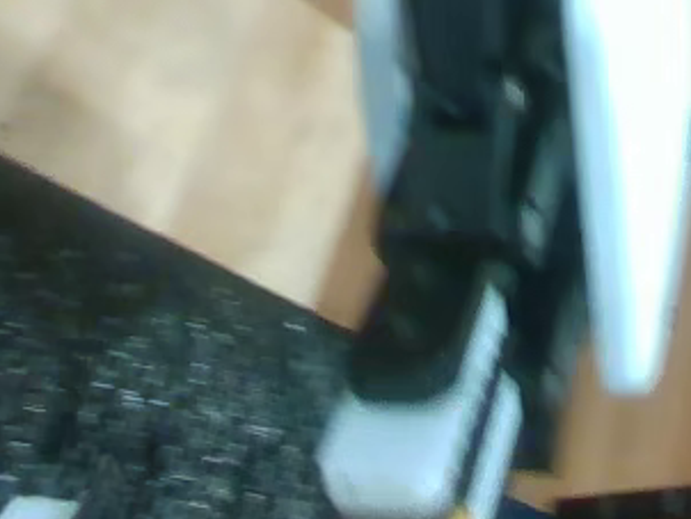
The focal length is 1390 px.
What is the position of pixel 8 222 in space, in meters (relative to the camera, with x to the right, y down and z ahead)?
(-0.123, -0.014, 0.535)

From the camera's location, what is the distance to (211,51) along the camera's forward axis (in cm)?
70.7

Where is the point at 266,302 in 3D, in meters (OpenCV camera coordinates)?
(-0.032, 0.018, 0.590)

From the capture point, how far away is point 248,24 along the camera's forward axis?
0.72m

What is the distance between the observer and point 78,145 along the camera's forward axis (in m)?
0.66

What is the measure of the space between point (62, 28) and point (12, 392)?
0.20 m

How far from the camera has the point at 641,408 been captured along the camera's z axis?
1867 millimetres

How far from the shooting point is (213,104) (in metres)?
0.71

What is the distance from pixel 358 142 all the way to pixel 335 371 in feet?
0.61

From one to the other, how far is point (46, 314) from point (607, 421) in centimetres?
138.1

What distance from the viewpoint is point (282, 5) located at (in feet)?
2.40

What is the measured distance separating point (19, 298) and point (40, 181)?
0.04 meters

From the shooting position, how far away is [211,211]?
0.70 m

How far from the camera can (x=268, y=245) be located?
2.332 feet

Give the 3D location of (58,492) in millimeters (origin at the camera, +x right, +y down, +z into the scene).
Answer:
(-104, 85, 537)

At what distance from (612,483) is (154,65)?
1275mm

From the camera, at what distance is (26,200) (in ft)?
1.77

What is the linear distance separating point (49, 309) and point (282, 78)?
23.3cm
